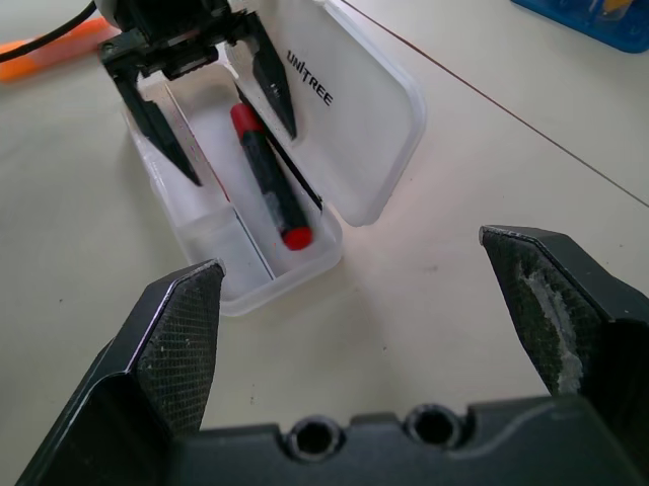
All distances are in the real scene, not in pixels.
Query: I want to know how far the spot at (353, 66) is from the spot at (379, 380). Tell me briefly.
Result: Around 161 millimeters.
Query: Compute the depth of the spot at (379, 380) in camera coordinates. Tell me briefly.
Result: About 205 millimeters from the camera.
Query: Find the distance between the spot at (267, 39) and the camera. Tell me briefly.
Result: 245 millimeters from the camera.
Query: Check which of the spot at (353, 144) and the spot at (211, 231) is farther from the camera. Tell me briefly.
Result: The spot at (211, 231) is further.
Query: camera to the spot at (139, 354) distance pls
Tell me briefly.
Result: It's about 62 millimeters away.
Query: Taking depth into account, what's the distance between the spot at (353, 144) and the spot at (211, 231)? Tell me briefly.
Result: Close to 102 millimeters.
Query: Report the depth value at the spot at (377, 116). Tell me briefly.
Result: 194 millimeters or so.
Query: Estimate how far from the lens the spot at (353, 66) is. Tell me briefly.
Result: Its depth is about 201 millimeters.
